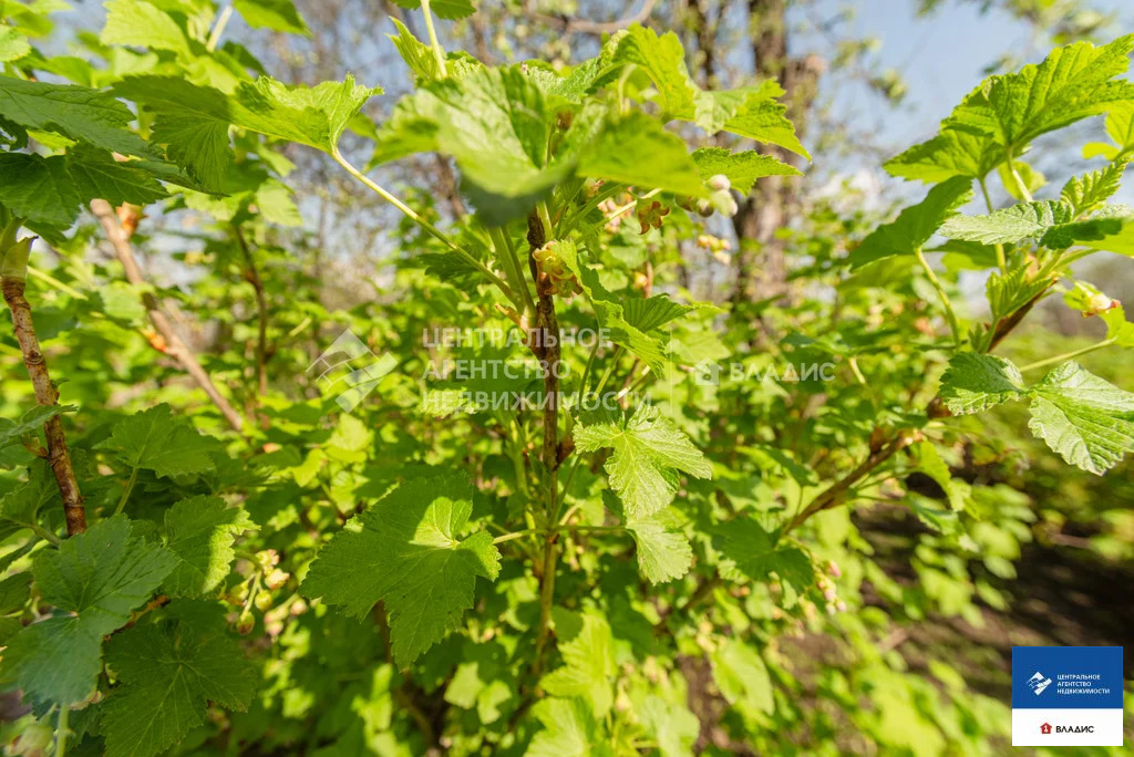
The span of the green leaf at (699, 101) along its longest direction is 0.084 m.
The range from the camera to the brown twig at (548, 426) is 0.229 m.
